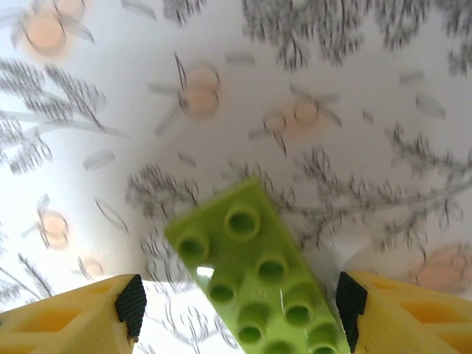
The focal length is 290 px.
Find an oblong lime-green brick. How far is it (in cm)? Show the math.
Location: (254, 280)
Endpoints: (216, 312), (305, 260)
Apparent size = √((305 − 216)² + (312 − 260)²) = 103 px
Actual size ≈ 3.2 cm
Distance from the camera = focal length × actual size / apparent size = 290 × 3.2 / 103 = 9.0 cm
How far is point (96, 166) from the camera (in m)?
0.091
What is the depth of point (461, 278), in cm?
8.9
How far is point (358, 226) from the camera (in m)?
0.088
